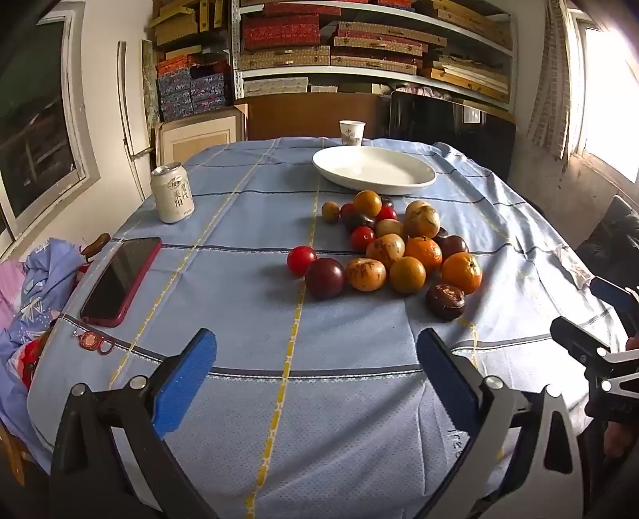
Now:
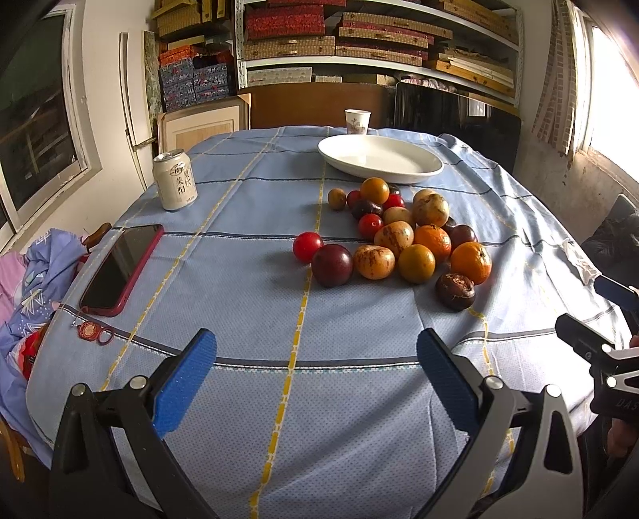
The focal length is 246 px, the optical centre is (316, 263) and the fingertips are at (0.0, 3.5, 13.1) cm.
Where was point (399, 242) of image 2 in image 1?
[390, 254]
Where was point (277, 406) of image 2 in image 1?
[272, 413]
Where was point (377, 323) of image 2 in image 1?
[368, 334]
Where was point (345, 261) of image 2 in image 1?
[337, 274]
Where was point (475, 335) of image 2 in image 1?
[464, 344]
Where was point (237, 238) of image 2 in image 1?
[233, 252]
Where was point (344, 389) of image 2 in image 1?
[335, 397]
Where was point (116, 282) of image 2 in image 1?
[116, 293]
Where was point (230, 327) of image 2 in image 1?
[226, 338]
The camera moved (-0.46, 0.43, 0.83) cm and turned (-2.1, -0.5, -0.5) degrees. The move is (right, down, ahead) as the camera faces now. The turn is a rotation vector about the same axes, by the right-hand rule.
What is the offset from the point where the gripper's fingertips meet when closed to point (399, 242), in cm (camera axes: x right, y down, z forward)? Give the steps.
In image 1: (390, 254)
Lens distortion: small
Without the rotation = (390, 254) rotated by (2.1, 0.5, 0.5) degrees = (393, 246)
Shift in x = 393 - 399 = -6 px, too small to triangulate
Depth ≈ 23.8 cm
Right of the camera ≈ 8.4 cm
Down from the camera ≈ -2.1 cm
Offset = (right, down, depth) - fingertips = (8.4, -2.1, 23.8) - (0.0, 3.5, 13.1) = (8.4, -5.6, 10.7) cm
Between the fingers? no
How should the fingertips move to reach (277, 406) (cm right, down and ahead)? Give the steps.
In image 1: (272, 413)
Lens distortion: too large to triangulate
Depth ≈ 13.9 cm
Right of the camera ≈ -2.5 cm
Down from the camera ≈ 9.3 cm
Offset = (right, down, depth) - fingertips = (-2.5, 9.3, 13.9) - (0.0, 3.5, 13.1) = (-2.5, 5.8, 0.8) cm
Between the fingers? no
